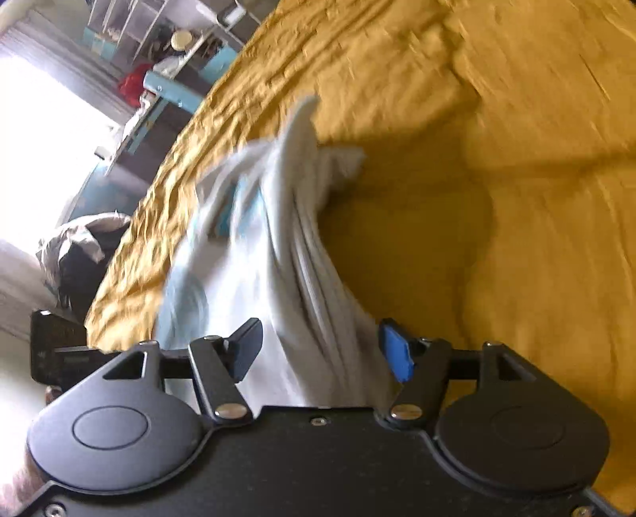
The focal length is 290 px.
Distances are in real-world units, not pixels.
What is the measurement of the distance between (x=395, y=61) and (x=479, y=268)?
252 mm

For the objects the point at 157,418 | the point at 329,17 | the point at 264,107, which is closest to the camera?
the point at 157,418

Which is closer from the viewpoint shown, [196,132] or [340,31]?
[340,31]

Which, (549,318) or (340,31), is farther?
(340,31)

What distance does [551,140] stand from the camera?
0.127m

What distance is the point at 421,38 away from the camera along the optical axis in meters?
0.256

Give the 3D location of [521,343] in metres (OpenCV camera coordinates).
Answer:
(0.089, 0.039, 0.103)

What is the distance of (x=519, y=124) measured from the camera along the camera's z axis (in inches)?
5.76

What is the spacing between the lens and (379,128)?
0.231m

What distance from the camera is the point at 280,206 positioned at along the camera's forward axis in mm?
154

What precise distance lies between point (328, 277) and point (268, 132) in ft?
1.029

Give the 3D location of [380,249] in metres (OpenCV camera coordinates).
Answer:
(0.038, -0.003, 0.179)

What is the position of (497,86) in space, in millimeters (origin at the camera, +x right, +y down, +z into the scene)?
(138, -130, 169)

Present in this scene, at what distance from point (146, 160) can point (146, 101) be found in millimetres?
453

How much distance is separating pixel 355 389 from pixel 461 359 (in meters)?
0.056

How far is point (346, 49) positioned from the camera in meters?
0.350

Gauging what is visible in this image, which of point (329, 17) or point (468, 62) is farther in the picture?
point (329, 17)

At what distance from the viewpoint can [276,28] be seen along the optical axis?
81.5 cm

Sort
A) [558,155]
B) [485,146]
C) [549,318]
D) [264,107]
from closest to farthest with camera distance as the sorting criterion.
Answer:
[549,318] → [558,155] → [485,146] → [264,107]

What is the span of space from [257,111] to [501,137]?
39.9 centimetres

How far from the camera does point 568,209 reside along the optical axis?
11.0 centimetres

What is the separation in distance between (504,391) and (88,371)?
28.3cm

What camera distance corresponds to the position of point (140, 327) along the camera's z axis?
34.9 cm
